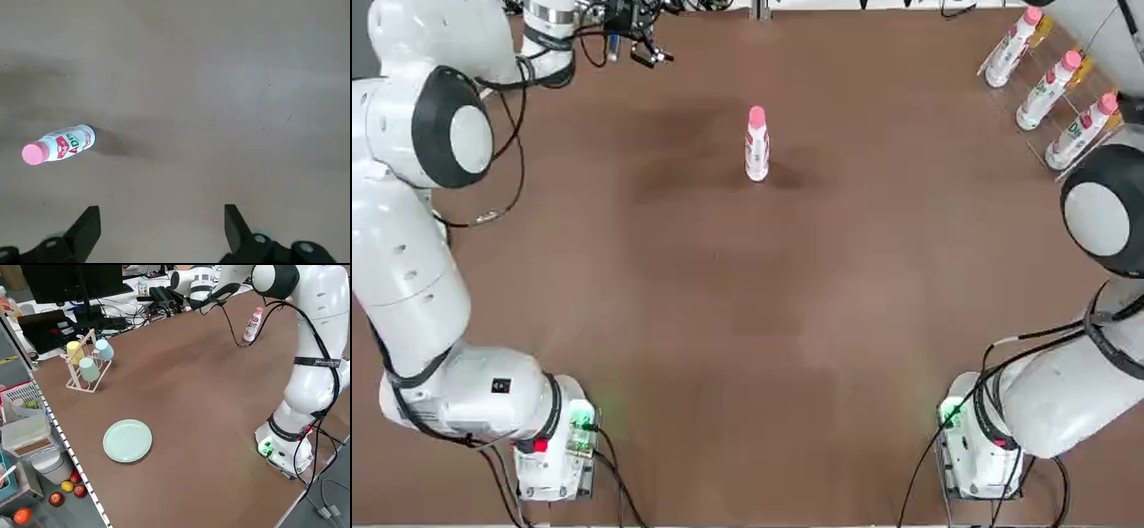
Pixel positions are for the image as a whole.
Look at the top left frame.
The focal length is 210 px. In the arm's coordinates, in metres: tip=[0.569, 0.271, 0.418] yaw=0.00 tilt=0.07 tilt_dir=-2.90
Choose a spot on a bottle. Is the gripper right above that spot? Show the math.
Bottle: pixel (59, 144)
Spot straight below the gripper: (183, 132)
Offset right in the picture ≈ -0.243 m
Offset up in the picture ≈ -0.005 m
Picture right, in the arm's axes = (cos(yaw), sin(yaw)) = (cos(0.00), sin(0.00)) = (1.000, 0.000)
Picture up, in the arm's axes = (-sin(yaw), cos(yaw)) = (0.000, 1.000)
Move = offset right * picture right + offset up * picture up = -0.243 * (1.000, 0.000) + (-0.005) * (0.000, 1.000) = (-0.243, -0.005) m
Target = tip + move = (0.569, 0.271) + (-0.243, -0.005) = (0.326, 0.266) m
Distance to move = sqrt((-0.243)^2 + (-0.005)^2) = 0.243 m
Lined up (within 0.02 m)? 0.243 >= 0.02, so no
